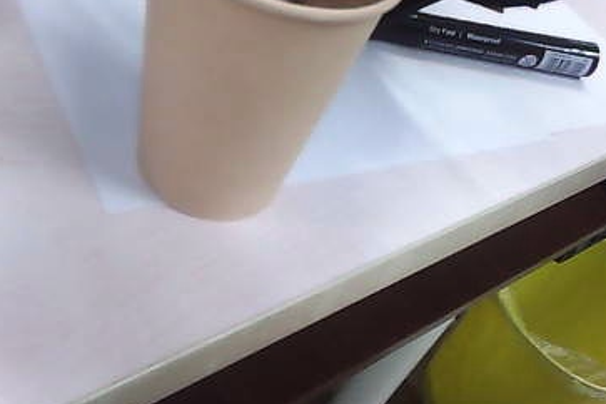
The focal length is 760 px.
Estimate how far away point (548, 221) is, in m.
0.356
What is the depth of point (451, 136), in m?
0.322
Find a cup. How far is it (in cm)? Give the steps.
Position in the image: (244, 69)
Edge pixels: (145, 39), (362, 45)
Span in the image = sqrt((362 - 145)**2 + (45 - 39)**2) = 217 px
True span ~ 6.0 cm
Depth = focal length * true span / span in the image = 760 * 6.0 / 217 = 21.0 cm
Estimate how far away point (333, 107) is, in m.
0.312
